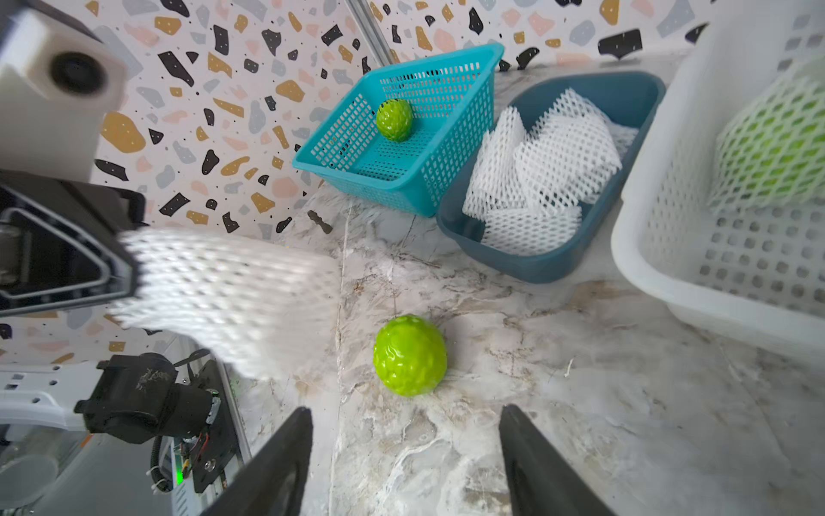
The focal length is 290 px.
[request] Camera distance of the smooth green fruit at column 410, row 351? Report lengths in mm. Format: JSON
[reply] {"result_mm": 265}
[request] How much should the end effector move right or left, up or down, and forward or back to get to the dark blue tub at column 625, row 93? Report lengths in mm. Format: JSON Count left and up and forward as positive.
[reply] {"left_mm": -234, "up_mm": 95, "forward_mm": 291}
[request] How much left-right adjustment before the fingers are lined up with the smooth green fruit at column 410, row 351? Report lengths in mm. Format: JSON Positive means left.
[reply] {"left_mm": -2}
